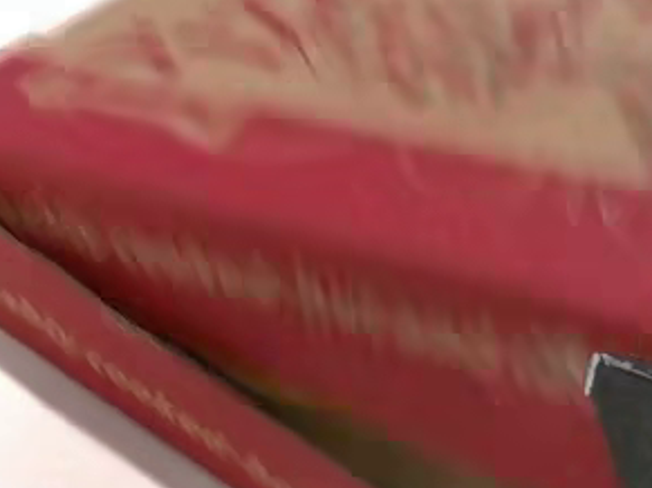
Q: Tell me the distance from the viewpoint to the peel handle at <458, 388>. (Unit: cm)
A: The camera can't see the peel handle from here.
